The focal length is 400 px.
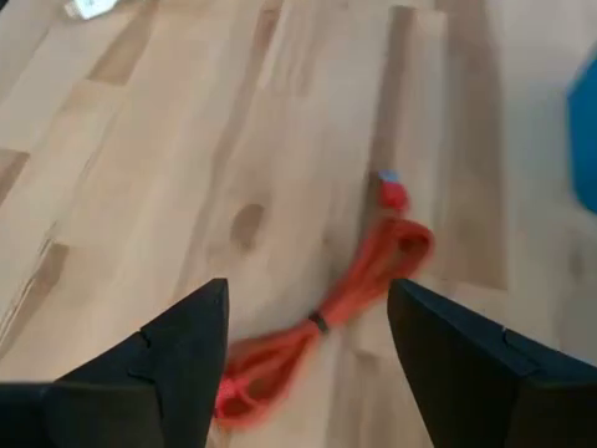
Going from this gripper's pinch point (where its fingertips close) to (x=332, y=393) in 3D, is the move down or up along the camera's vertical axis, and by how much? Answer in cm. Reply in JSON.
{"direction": "down", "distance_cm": 6.8}

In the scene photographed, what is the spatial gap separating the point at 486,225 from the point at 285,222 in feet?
0.404

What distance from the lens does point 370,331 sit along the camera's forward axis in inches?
8.68

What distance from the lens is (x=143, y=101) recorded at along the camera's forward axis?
0.930 feet

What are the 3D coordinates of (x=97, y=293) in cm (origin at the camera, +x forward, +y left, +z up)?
(22.2, 11.4, -3.9)

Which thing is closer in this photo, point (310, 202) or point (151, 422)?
point (151, 422)

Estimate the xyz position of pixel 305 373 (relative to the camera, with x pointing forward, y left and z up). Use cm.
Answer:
(20.9, -0.3, -7.8)

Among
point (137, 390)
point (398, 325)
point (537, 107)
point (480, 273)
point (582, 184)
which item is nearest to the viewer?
point (137, 390)

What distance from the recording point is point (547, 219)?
256 millimetres

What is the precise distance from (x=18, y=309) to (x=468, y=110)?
0.315 metres

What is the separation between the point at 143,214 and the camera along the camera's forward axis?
0.244m

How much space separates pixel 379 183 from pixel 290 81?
10.6 centimetres

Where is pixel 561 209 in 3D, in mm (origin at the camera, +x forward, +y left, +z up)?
(259, -164, 9)

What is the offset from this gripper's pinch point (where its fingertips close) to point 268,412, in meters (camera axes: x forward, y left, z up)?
(0.084, 0.019, -0.072)

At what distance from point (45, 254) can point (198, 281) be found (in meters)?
0.094

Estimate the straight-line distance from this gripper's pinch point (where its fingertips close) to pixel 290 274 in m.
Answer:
0.124

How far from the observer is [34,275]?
0.224 metres

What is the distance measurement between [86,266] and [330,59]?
0.227 metres

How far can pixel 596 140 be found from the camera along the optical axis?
0.819 feet

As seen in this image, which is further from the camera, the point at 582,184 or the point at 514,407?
the point at 582,184

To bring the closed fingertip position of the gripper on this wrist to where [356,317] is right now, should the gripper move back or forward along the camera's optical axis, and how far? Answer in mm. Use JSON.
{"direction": "forward", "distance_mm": 114}

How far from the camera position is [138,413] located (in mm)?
51

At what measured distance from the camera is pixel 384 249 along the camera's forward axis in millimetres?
228

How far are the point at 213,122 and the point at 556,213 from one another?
0.755 feet

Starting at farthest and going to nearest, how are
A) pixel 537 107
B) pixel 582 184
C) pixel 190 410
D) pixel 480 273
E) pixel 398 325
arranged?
pixel 537 107 > pixel 582 184 > pixel 480 273 > pixel 398 325 > pixel 190 410

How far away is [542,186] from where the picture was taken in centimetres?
26.7

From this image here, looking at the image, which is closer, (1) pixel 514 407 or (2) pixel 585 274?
(1) pixel 514 407
